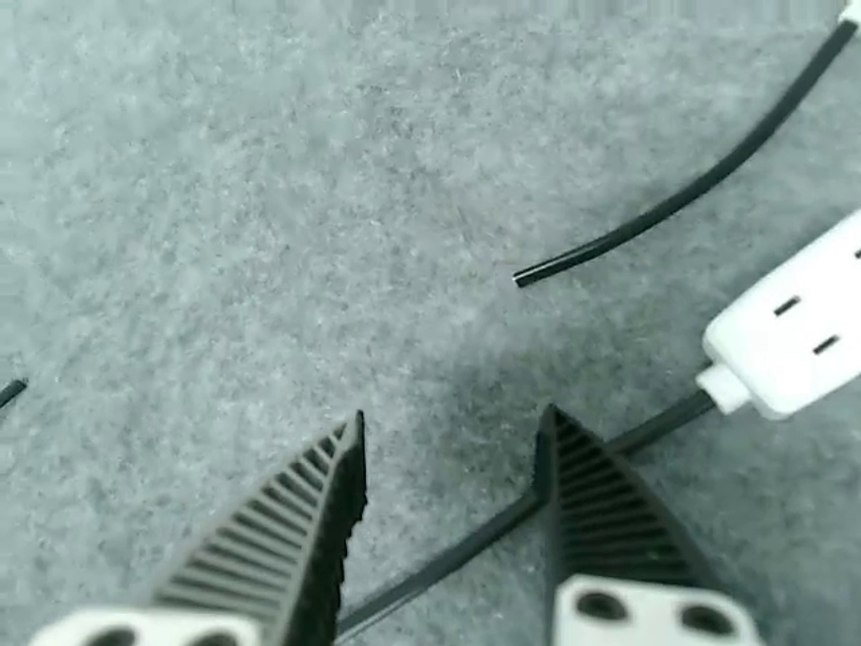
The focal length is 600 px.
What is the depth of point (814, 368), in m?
0.14
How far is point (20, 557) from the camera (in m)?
0.21
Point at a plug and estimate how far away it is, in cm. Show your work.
Pixel: (784, 346)
Edges: (764, 277), (843, 385)
Span in pixels = √((843 − 764)² + (385 − 277)²) = 134 px
True span ≈ 3.0 cm
Distance from the camera = focal length × true span / span in pixels = 600 × 3.0 / 134 = 13.4 cm
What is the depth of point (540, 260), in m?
0.19
